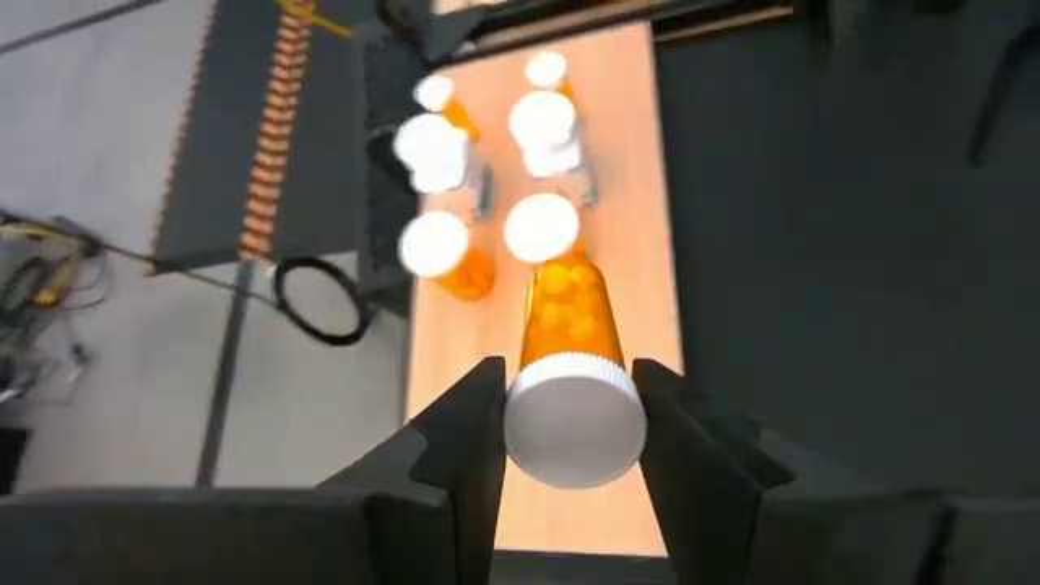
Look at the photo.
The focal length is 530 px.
Could you tell me how far apart the orange medicine bottle at (576, 416) and the cap at (434, 236) really are? Measure in cm. Number only.

26.9

Does the cap at (434, 236) stretch wider than 9 cm?

No

